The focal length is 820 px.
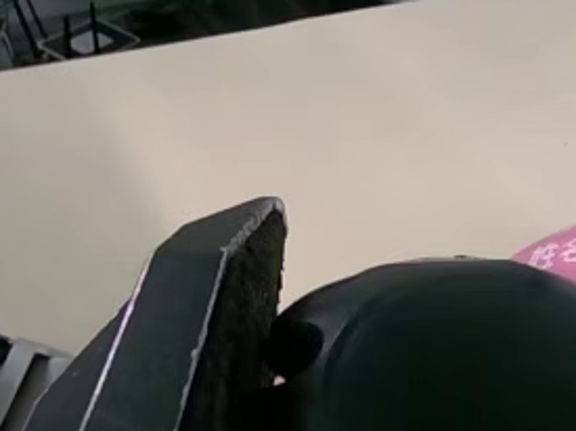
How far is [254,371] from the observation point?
8.1 centimetres

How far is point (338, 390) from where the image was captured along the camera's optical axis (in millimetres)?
73

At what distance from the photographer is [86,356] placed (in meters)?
0.069

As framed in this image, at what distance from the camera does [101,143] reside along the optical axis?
690 mm

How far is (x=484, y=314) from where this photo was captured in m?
0.078

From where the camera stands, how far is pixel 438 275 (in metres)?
0.082

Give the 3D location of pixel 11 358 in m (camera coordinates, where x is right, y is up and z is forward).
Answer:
(-0.111, -0.058, 0.349)

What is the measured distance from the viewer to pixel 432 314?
0.256 feet

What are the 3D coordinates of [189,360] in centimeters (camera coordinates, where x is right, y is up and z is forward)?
(-0.7, -1.1, 6.6)

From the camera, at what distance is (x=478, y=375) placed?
0.238 ft

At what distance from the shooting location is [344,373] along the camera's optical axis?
0.243 feet

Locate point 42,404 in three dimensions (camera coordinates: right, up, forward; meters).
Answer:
(-0.019, -0.014, 0.066)
